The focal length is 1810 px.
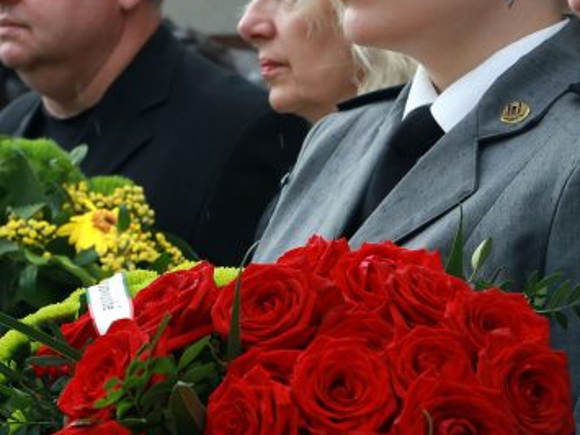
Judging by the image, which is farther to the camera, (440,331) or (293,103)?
(293,103)

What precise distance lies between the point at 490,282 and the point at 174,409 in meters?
0.54

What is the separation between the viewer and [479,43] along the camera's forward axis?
254 cm

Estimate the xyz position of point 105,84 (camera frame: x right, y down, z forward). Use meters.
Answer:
(-0.41, -0.30, 4.15)

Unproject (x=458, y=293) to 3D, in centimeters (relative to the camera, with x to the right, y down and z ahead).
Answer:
(16, 7, 169)

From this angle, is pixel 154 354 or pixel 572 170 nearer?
pixel 154 354

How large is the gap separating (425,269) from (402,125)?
91 cm

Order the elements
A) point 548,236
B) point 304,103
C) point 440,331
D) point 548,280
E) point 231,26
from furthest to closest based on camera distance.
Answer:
point 231,26 > point 304,103 > point 548,236 > point 548,280 > point 440,331

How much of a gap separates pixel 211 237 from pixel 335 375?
89.2 inches

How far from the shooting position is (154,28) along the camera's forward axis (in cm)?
421

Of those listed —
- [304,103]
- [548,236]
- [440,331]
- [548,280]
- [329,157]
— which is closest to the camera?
[440,331]

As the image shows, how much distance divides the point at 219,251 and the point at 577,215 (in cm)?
162

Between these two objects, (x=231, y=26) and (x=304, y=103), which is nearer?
(x=304, y=103)

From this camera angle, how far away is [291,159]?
4025mm

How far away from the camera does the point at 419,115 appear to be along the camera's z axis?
2.62 m

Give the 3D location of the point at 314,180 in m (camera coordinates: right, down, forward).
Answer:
(0.04, -0.06, 2.88)

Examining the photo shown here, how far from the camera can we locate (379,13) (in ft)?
8.17

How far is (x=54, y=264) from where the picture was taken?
9.44 ft

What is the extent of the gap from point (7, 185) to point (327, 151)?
0.56 m

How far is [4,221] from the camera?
9.93ft

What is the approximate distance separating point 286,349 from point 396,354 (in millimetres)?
114

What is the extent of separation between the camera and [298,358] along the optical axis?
1603mm

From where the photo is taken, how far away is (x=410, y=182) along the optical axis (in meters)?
2.50
